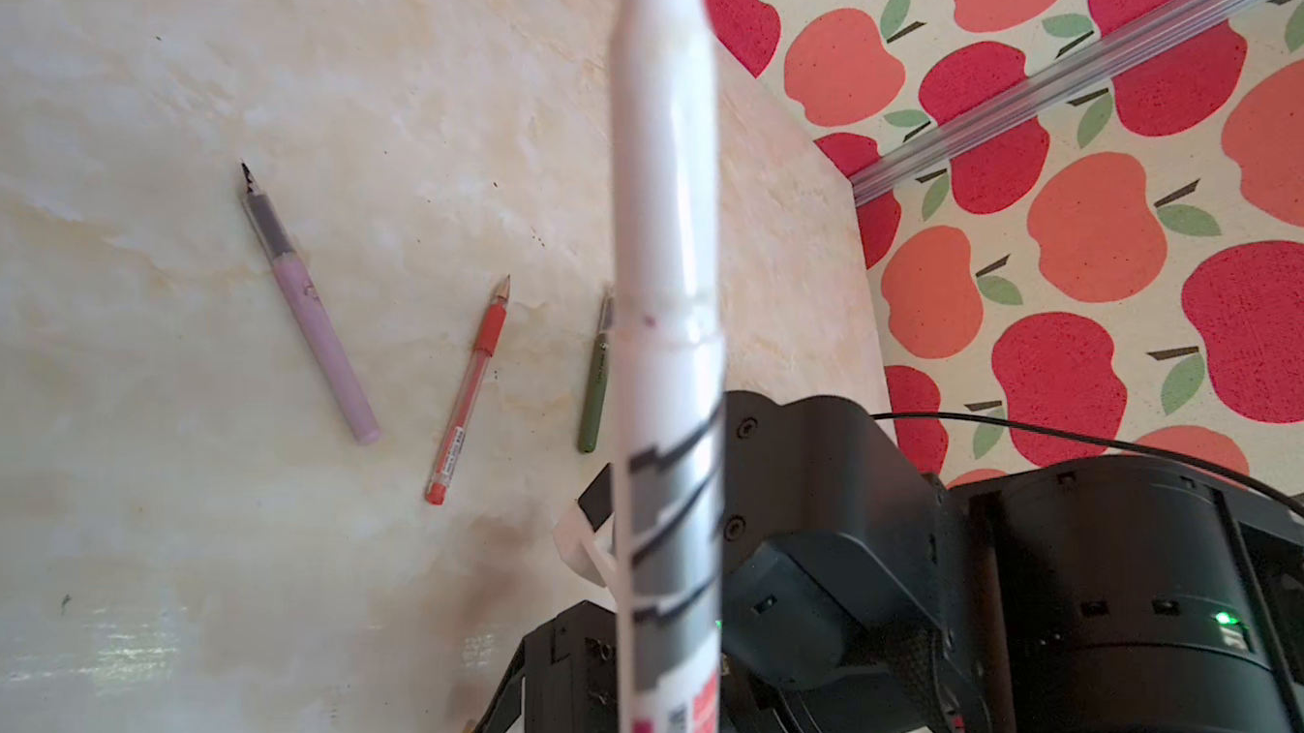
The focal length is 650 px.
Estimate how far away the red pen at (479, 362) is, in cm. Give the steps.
True span ≈ 13.5 cm
Edge pixels: (432, 504), (508, 276)
Apparent span = √((508 - 432)² + (504 - 276)²) = 240 px
Distance from the camera = focal length · true span / apparent span = 650 · 13.5 / 240 = 36.6 cm
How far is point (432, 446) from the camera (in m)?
0.32
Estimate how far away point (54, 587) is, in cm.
20.7
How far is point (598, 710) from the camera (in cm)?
22.1
